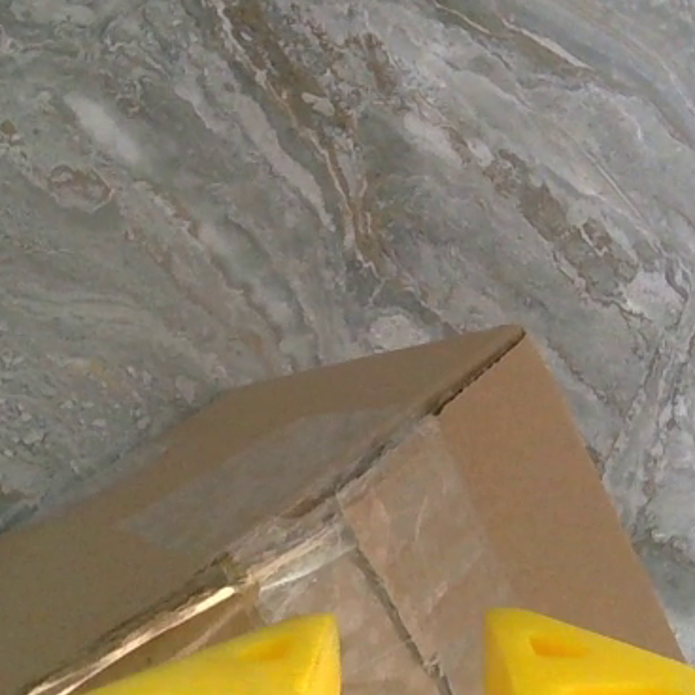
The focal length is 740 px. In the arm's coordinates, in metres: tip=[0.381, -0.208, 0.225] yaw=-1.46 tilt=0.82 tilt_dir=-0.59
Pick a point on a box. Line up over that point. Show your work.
Box: at (410, 491)
Spot straight below the gripper: (277, 608)
Gap right in the picture ~ 0.027 m
Gap up in the picture ~ 0.019 m
Picture right, in the arm's axes = (cos(yaw), sin(yaw)) = (cos(-1.46), sin(-1.46)) = (0.111, -0.994)
Picture up, in the arm's axes = (-sin(yaw), cos(yaw)) = (0.994, 0.111)
Move = gap right * picture right + gap up * picture up = 0.027 * (0.111, -0.994) + 0.019 * (0.994, 0.111) = (0.022, -0.025) m
Goal = tip + move = (0.381, -0.208) + (0.022, -0.025) = (0.403, -0.233) m
Length of the move = sqrt(0.022**2 + (-0.025)**2) = 0.033 m
Lined up before the move (within 0.02 m)? 0.033 >= 0.02, so no
